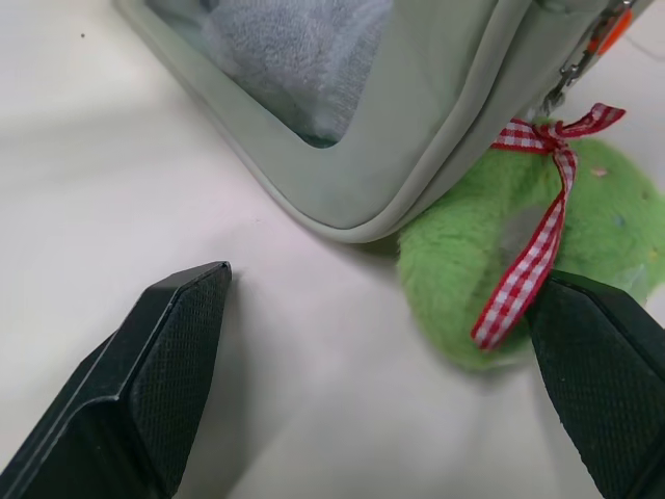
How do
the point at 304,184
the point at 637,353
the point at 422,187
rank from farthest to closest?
the point at 304,184 → the point at 422,187 → the point at 637,353

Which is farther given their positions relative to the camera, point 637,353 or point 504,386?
point 504,386

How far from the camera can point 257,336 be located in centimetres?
10.0

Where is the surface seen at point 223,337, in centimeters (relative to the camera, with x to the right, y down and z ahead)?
(-2.4, 2.1, 9.8)

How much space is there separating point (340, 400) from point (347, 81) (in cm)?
7.7

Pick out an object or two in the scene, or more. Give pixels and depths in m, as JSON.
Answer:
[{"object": "red checked ribbon", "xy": [522, 279], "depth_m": 0.087}]

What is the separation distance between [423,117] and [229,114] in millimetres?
72

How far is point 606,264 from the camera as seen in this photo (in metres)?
0.095

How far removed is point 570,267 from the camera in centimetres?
9.4

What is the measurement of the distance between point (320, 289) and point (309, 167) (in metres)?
0.033

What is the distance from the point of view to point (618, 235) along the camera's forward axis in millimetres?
97

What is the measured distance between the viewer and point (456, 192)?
97mm

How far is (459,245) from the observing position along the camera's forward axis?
0.092 metres

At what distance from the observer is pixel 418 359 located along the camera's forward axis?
4.00 inches

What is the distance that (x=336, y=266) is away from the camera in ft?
0.365

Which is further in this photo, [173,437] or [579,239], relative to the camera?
[579,239]

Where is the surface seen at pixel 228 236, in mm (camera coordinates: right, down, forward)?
(-26, -3, 112)

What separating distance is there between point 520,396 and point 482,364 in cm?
1.8
